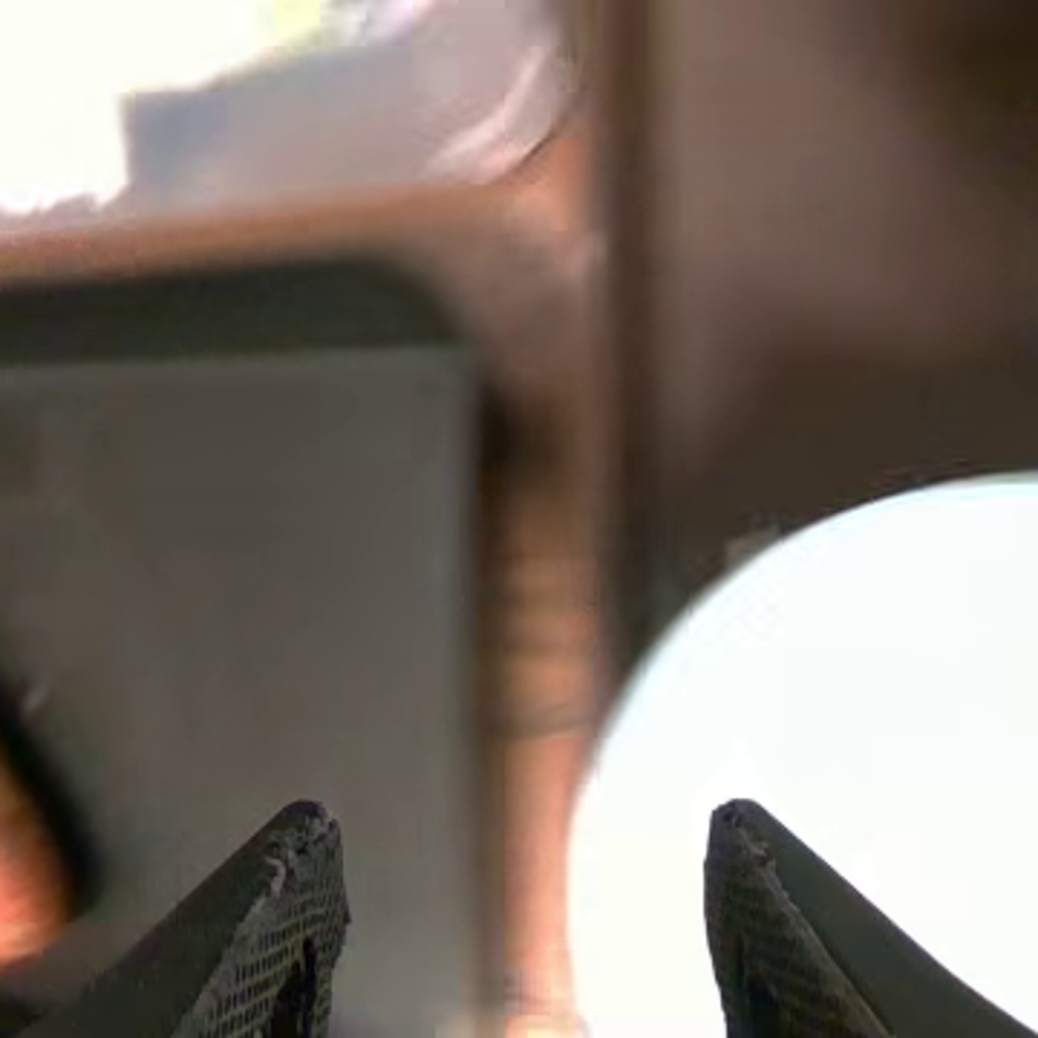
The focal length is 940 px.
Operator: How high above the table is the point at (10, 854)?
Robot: 17 mm
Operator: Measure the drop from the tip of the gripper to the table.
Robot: 93 mm
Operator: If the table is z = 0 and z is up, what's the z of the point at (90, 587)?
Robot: 0 mm
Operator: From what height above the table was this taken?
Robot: 184 mm
